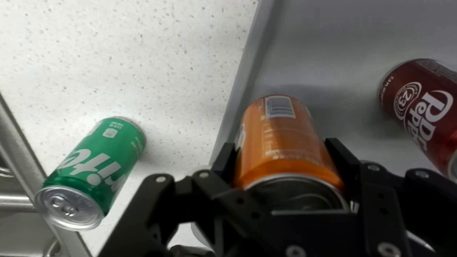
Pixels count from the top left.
**Question:** To grasp the green can at (x=75, y=197), what opening width is needed, in inches?
**Answer:** 2.1

**Question:** How distant is the green can at (x=75, y=197) from the orange can at (x=286, y=171), in inches?
**Answer:** 6.8

**Question:** Ranking the orange can at (x=286, y=171) and the green can at (x=75, y=197) by distance from the camera, which comes out farther?
**Answer:** green can

